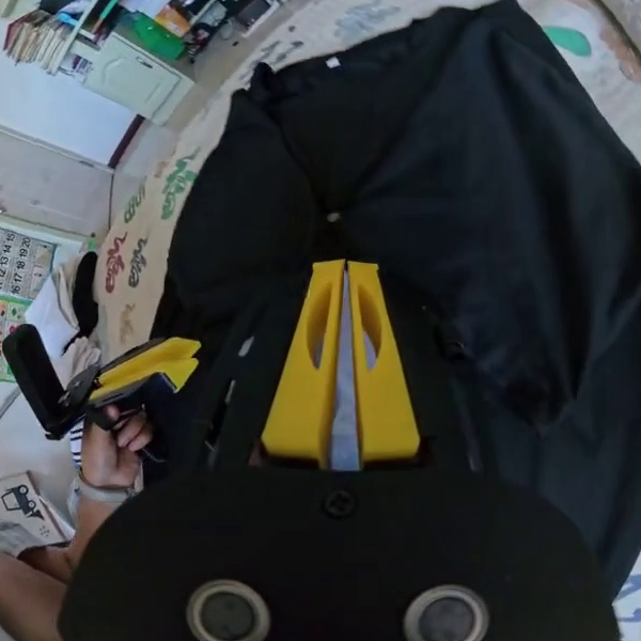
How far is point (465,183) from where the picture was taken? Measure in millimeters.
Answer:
about 155 mm
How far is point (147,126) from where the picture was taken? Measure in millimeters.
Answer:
about 1729 mm
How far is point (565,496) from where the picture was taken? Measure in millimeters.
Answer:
about 114 mm
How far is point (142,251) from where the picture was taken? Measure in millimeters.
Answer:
about 413 mm
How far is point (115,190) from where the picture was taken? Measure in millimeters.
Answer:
about 1942 mm
